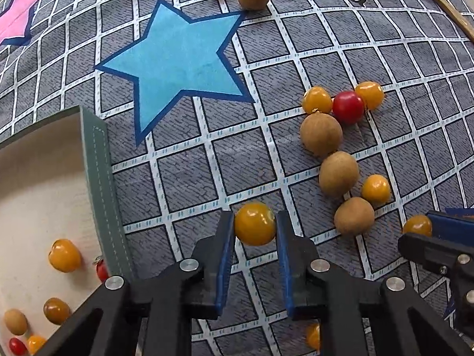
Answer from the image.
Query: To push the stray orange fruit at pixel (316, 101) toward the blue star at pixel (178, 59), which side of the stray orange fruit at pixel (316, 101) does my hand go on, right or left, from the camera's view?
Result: right
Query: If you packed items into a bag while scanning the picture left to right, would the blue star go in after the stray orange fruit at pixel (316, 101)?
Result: no
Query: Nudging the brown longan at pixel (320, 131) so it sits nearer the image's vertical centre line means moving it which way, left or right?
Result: left
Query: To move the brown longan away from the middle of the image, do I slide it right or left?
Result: right
